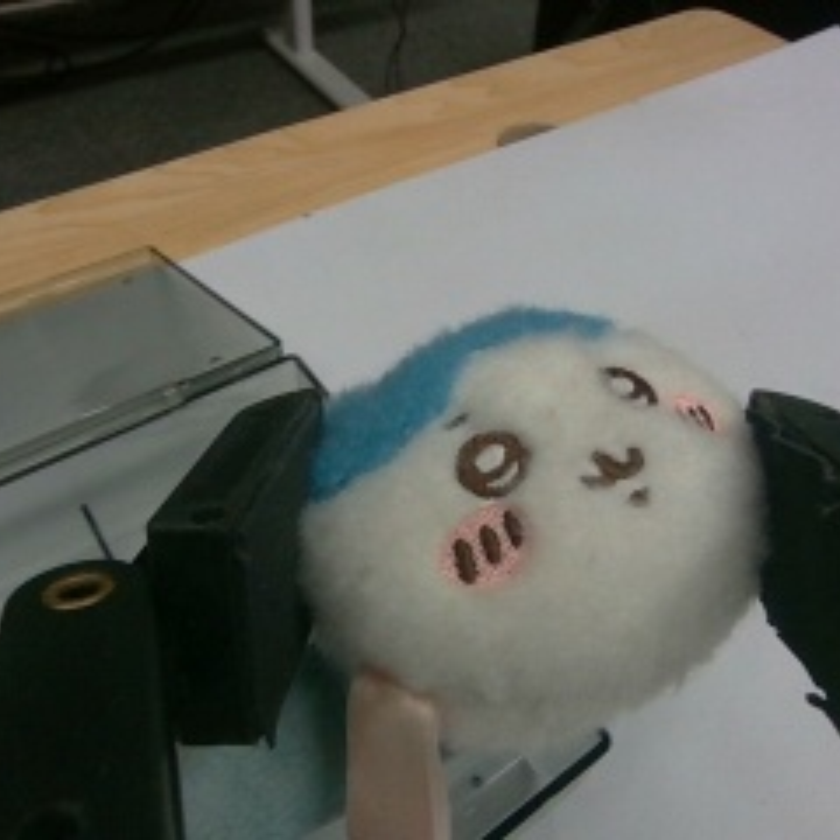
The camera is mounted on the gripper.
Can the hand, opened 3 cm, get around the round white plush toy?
No
